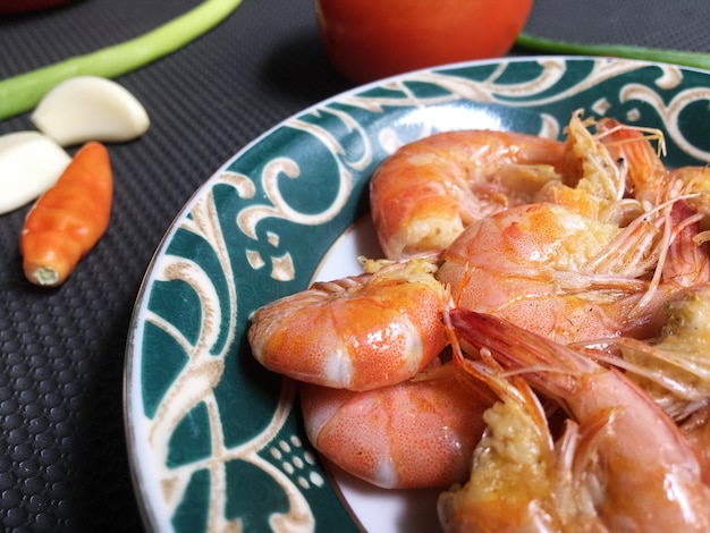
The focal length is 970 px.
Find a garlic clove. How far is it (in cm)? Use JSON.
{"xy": [90, 112], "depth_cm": 28.4}
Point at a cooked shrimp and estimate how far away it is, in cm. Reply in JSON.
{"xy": [555, 272], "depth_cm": 20.3}
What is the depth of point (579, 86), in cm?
26.5
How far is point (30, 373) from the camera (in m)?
0.219
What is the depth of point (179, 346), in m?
0.189
